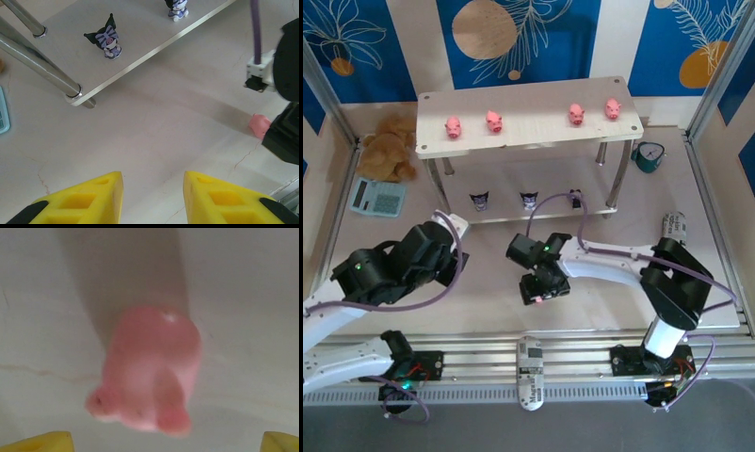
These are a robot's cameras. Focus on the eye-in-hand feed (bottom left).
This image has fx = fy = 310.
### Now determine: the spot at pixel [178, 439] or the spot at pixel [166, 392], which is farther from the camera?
the spot at pixel [178, 439]

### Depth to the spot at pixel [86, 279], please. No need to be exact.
approx. 10 cm

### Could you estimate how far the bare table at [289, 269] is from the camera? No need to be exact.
approx. 9 cm

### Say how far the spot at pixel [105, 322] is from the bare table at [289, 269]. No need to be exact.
approx. 6 cm

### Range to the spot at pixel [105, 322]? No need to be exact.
approx. 11 cm

